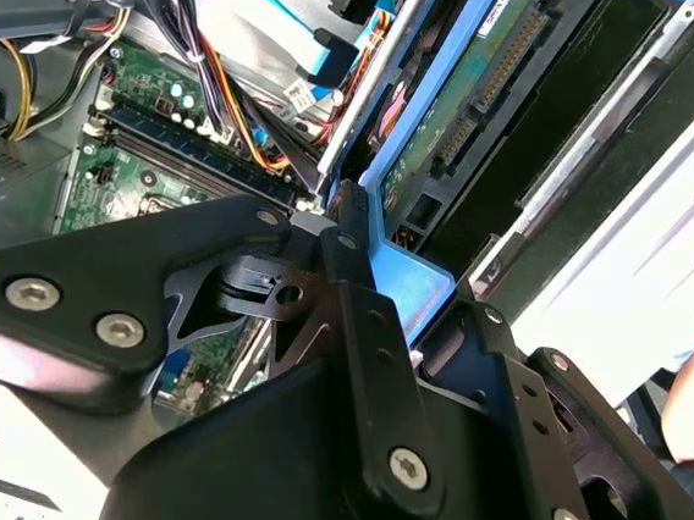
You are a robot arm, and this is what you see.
What is the depth value of the point at (269, 170)?
A) 0.55 m B) 0.34 m
B) 0.34 m
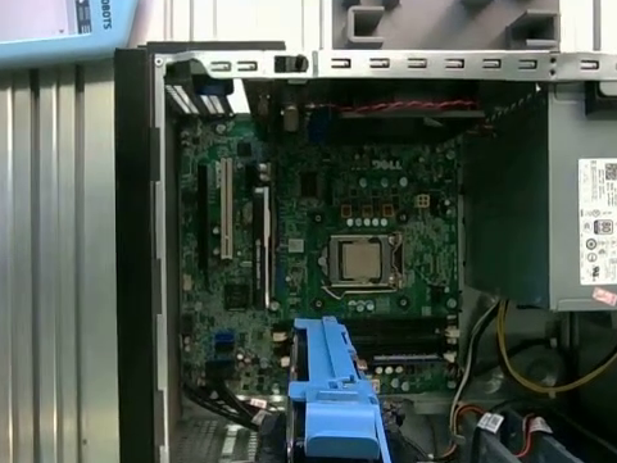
What is the depth value of the point at (384, 200)?
A) 0.45 m B) 0.22 m C) 0.11 m D) 0.90 m
A) 0.45 m
